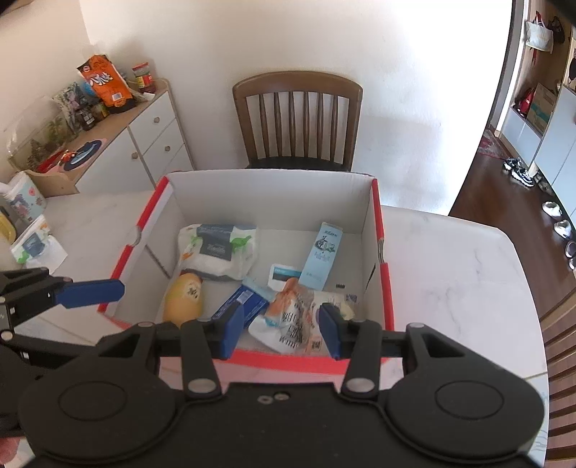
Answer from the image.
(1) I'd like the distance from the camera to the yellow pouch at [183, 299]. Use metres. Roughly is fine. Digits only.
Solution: 0.30
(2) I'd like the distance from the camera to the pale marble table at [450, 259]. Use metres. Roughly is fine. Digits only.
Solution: 0.35
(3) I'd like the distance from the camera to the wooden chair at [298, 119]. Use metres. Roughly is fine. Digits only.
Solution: 0.95
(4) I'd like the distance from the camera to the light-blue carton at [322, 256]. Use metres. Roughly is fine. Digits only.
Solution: 0.32
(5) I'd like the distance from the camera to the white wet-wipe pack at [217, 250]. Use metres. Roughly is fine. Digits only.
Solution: 0.34
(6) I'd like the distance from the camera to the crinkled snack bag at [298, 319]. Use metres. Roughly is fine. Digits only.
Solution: 0.30
